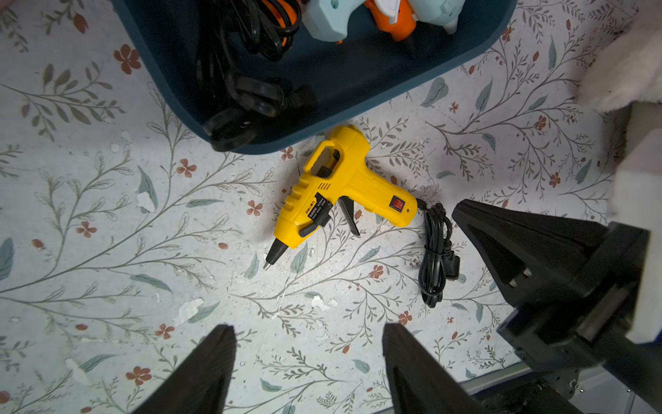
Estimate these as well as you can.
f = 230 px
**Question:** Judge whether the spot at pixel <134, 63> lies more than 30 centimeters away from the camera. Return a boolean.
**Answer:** false

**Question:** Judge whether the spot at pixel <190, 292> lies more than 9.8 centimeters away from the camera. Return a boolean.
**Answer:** true

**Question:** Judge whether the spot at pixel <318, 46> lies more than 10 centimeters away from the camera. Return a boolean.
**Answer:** true

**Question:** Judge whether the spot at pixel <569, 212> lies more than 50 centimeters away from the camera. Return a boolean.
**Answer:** false

